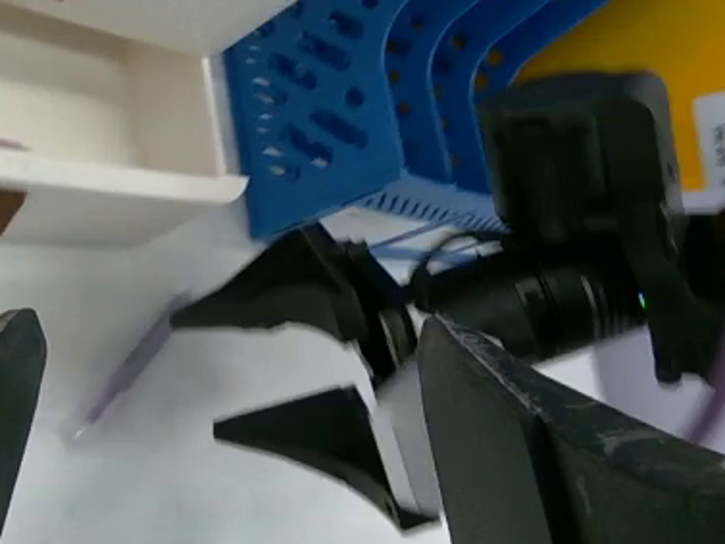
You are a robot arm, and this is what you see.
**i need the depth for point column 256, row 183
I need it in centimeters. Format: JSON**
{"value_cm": 50.7}

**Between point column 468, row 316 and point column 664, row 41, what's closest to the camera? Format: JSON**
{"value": "point column 468, row 316"}

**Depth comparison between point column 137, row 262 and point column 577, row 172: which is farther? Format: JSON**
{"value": "point column 137, row 262"}

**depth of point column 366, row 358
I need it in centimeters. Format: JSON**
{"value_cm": 30.9}

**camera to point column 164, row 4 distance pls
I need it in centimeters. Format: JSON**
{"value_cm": 34.1}

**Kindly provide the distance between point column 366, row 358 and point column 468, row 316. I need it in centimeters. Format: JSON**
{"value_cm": 4.6}

